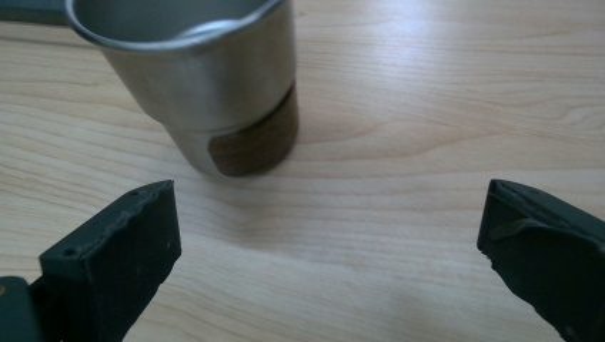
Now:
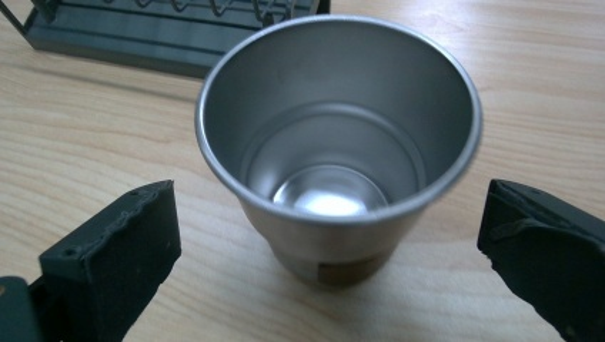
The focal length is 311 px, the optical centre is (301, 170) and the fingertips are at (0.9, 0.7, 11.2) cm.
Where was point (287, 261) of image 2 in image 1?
[192, 154]
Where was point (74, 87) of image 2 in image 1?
[5, 46]
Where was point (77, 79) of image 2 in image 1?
[8, 39]
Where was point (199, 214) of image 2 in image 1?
[123, 139]
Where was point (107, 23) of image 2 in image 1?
out of view
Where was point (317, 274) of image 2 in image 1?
[213, 159]
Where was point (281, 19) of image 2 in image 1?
out of view
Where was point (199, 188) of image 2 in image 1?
[123, 119]
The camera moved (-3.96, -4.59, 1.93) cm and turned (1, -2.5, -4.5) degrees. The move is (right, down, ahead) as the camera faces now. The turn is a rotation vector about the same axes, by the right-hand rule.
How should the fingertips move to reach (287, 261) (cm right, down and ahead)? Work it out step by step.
Match in image 1: (192, 154)
Lens distortion: small
Corrected for the turn = (192, 154) rotated by (-1, 2.5, 4.5) degrees = (208, 152)
Parallax in y = 152 - 261 = -109 px
Pixels from centre = 152 - 170 = -18 px
Depth = (focal length * move down - pixels from centre * move ahead) / parallax = (311 * (-4.59) - (-18) * 1.93) / (-109) = (-1427.49 - (-34.74)) / (-109) = -1392.75 / (-109) = 12.8 cm
Right of the camera = (x - centre x) * depth / focal length = (287 - 301) * 12.8 / 311 = -0.6 cm
Down from the camera = (y - centre y) * depth / focal length = (261 - 170) * 12.8 / 311 = 3.7 cm
Offset = (right, down, depth) - fingertips = (-0.6, 3.7, 12.8) - (0.9, 0.7, 11.2) = (-1.5, 3.0, 1.6) cm
Would closing now pinch that exact spot? no
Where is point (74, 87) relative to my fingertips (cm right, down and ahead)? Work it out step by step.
Match in image 1: (5, 46)
Lens distortion: small
Corrected for the turn = (5, 46) rotated by (-1, 2.5, 4.5) degrees = (42, 36)
Parallax in y = 36 - 87 = -51 px
Pixels from centre = 36 - 170 = -134 px
Depth = (focal length * move down - pixels from centre * move ahead) / parallax = (311 * (-4.59) - (-134) * 1.93) / (-51) = (-1427.49 - (-258.62)) / (-51) = -1168.87 / (-51) = 22.9 cm
Right of the camera ~ -16.9 cm
Down from the camera ~ -6.2 cm
Offset = (right, down, depth) - fingertips = (-16.9, -6.2, 22.9) - (0.9, 0.7, 11.2) = (-17.8, -6.9, 11.7) cm
Would closing now pinch that exact spot? no
